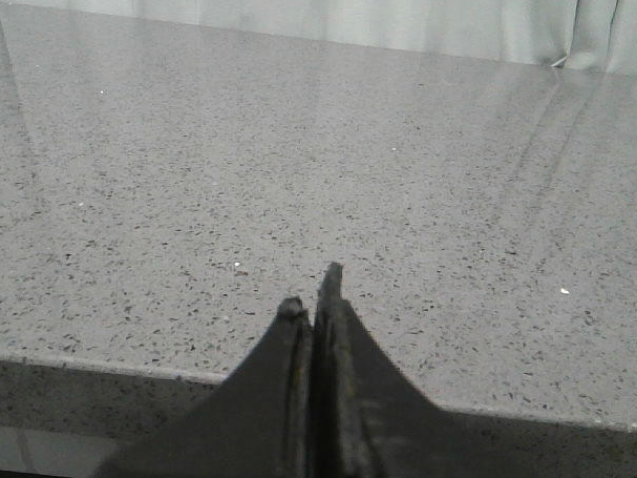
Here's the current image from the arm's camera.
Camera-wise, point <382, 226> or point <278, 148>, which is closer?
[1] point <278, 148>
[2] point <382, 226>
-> 2
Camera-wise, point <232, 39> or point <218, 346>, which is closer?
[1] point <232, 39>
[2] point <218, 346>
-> 2
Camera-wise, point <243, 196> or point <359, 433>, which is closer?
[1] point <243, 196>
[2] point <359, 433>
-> 2
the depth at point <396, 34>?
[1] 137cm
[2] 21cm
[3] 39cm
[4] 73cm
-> 4
